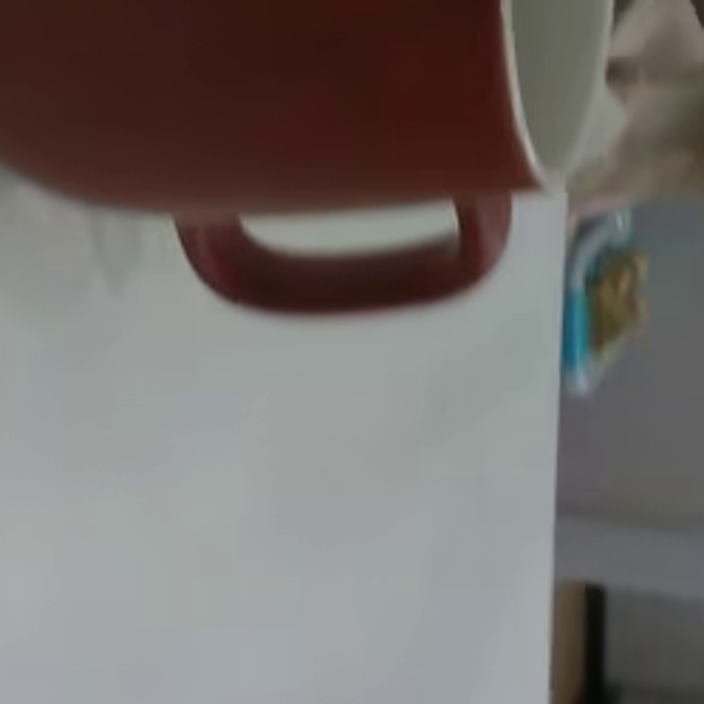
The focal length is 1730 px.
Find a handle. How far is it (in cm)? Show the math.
Location: (247, 272)
Opposite edges: (196, 273), (503, 248)
Size in the image = √((503 − 196)² + (273 − 248)²) = 308 px
Actual size ≈ 5.3 cm
Distance from the camera = focal length × actual size ÷ size in the image = 1730 × 5.3 ÷ 308 = 29.8 cm
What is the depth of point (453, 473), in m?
0.549
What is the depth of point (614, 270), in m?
1.416
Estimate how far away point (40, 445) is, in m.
0.282
